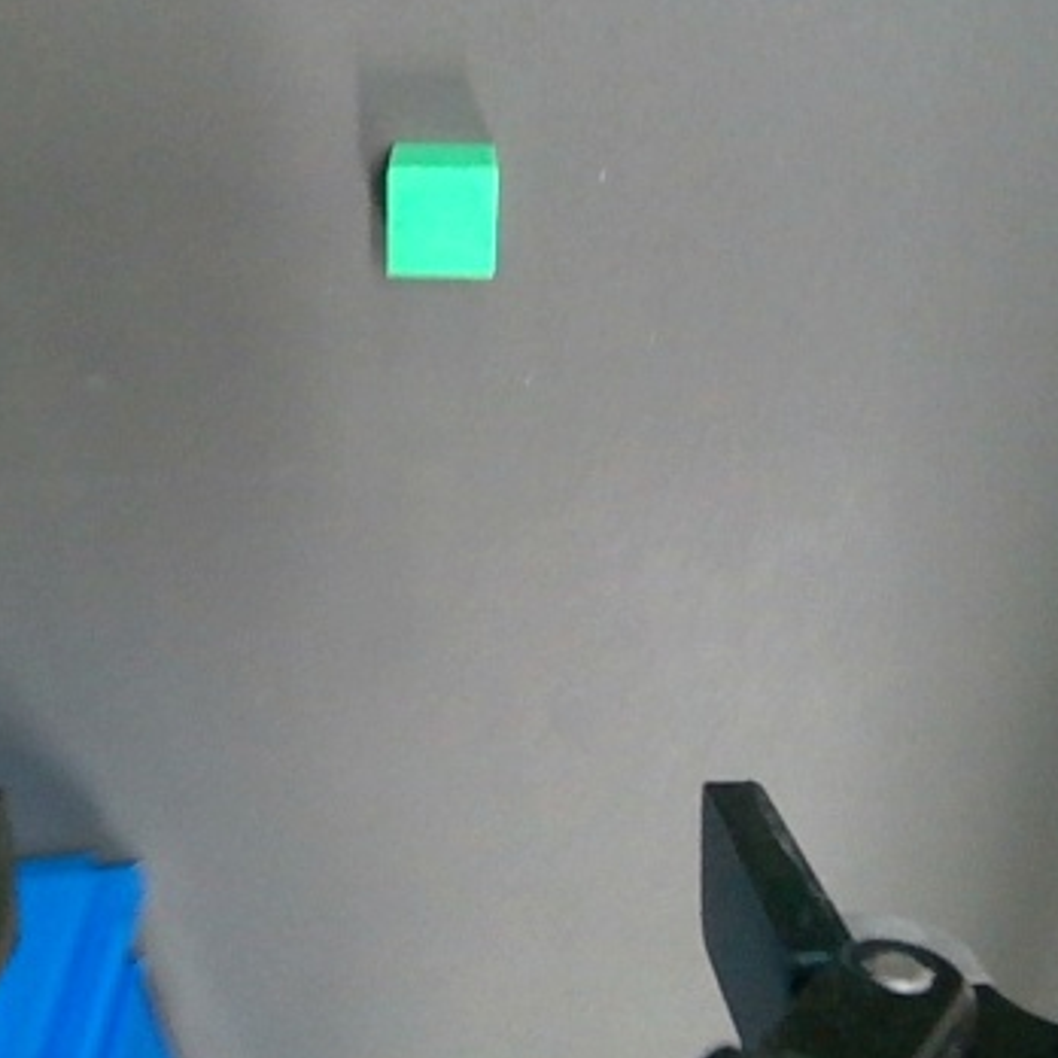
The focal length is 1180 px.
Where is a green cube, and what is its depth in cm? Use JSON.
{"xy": [442, 183], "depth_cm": 38.5}
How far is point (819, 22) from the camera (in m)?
0.39
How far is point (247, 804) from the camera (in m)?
0.54
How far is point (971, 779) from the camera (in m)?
0.53
